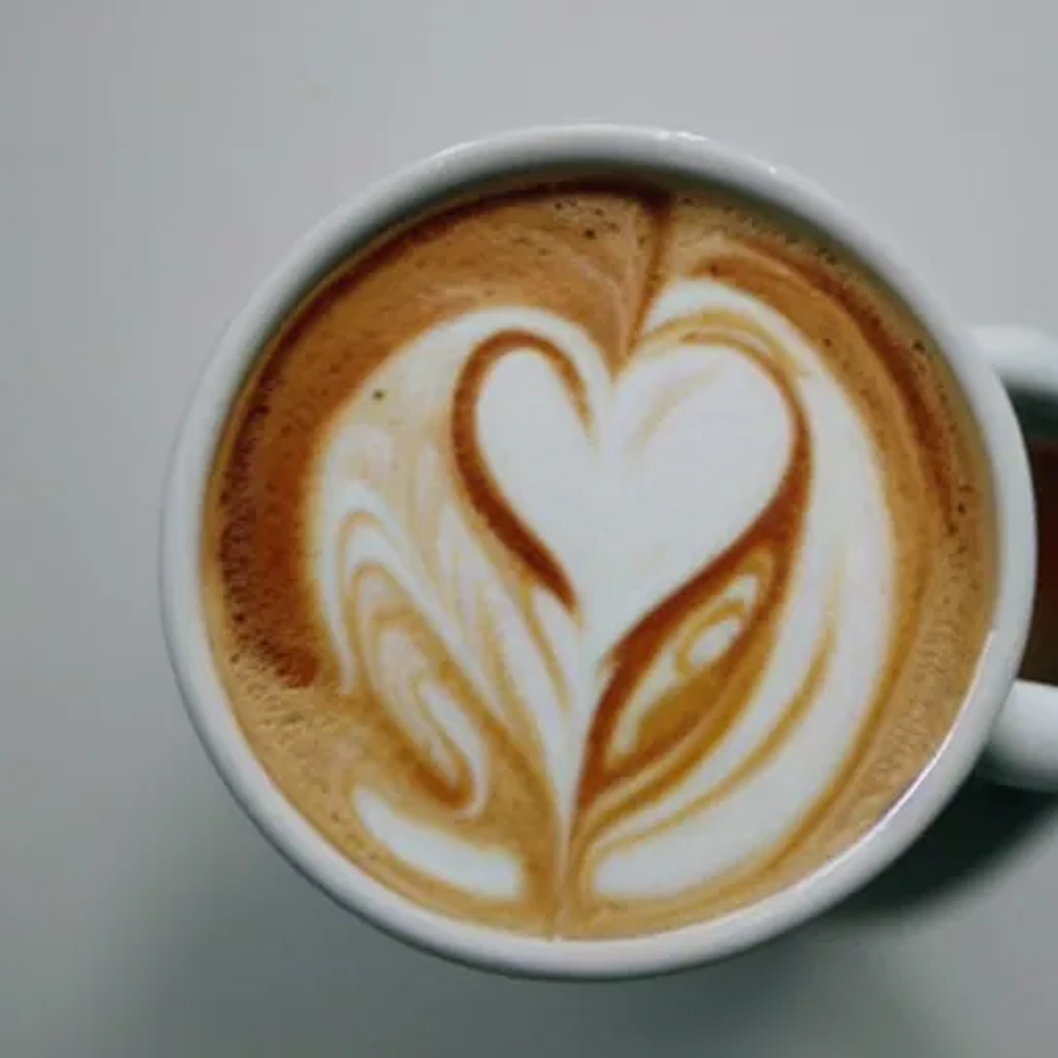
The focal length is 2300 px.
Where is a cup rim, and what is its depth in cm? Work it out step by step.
Position in the image: (203, 453)
Edges: (191, 403), (997, 713)
Apparent size = sqrt((997 - 191)^2 + (713 - 403)^2) = 864 px
True size ≈ 8.7 cm
Depth = focal length * true size / apparent size = 2300 * 8.7 / 864 = 23.2 cm
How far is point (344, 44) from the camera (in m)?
0.28
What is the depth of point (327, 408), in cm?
23.7
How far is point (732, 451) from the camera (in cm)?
23.5
